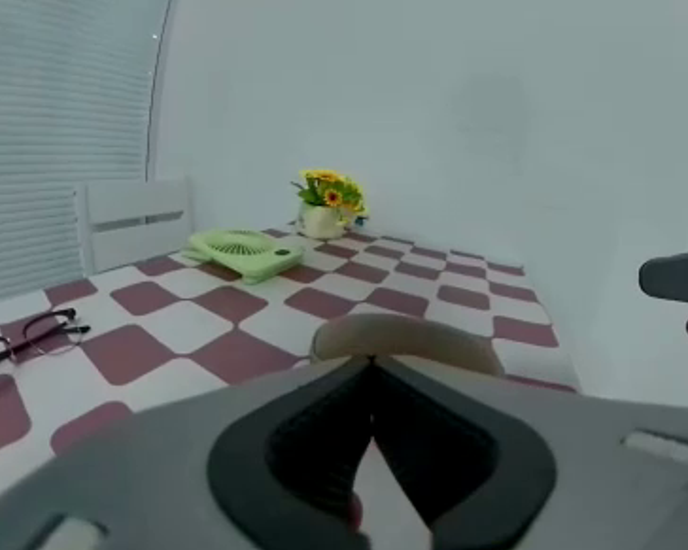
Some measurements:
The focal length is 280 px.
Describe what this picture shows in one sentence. A gripper's view of a table with a maroon-and-white checkered covering, holding a pot of yellow flowers, a light green slotted plastic device, a pair of glasses and a rounded tan object, with a white chair and window blinds at the left.
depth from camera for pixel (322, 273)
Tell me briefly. 46.5 centimeters from the camera.
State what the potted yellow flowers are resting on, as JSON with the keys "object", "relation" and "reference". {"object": "potted yellow flowers", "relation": "on", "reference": "checkered table"}
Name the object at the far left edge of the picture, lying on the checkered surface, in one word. Glasses
